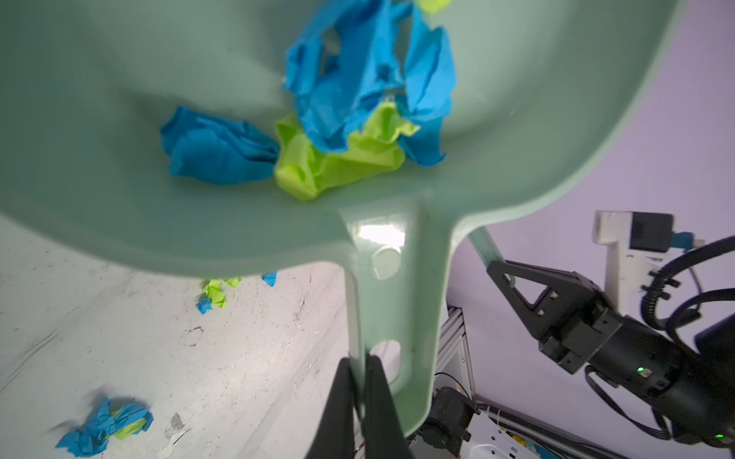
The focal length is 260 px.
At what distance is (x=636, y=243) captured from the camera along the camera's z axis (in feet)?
0.741

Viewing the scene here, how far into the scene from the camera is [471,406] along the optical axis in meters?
0.464

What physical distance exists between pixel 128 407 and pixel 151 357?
0.042 m

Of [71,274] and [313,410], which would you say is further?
[313,410]

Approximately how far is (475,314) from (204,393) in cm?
66.9

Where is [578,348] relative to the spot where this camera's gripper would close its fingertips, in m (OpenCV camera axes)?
(0.195, 0.051, 0.137)

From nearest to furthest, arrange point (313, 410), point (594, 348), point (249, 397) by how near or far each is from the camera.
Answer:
point (594, 348)
point (249, 397)
point (313, 410)

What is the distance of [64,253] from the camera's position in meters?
0.233

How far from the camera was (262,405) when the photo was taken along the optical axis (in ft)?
1.153

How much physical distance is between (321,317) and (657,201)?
60.4 cm

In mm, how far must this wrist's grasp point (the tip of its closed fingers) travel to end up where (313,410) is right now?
388

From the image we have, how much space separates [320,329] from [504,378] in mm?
620

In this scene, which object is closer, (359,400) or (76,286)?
(359,400)

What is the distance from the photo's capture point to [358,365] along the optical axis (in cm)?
8.2

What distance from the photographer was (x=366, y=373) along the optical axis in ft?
0.270

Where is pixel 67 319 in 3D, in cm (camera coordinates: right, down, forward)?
(-26.5, 7.9, 23.3)

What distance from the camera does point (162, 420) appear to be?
0.277m

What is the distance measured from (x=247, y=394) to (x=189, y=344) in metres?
0.102

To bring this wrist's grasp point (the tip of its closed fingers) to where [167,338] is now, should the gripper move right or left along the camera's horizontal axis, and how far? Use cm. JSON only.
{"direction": "left", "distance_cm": 21.0}

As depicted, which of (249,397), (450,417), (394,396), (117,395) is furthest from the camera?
(450,417)

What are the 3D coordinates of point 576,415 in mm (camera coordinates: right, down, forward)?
(527, 432, 632)

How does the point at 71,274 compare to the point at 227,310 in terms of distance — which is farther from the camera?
the point at 227,310

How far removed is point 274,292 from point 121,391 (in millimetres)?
173

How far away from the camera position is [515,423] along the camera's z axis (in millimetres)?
727

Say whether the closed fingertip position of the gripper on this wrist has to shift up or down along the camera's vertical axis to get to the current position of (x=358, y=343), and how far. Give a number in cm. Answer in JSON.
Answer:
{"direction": "up", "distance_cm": 1.7}

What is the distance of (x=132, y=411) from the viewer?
0.828ft

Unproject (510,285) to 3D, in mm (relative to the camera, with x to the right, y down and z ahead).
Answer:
(167, 62, 289)
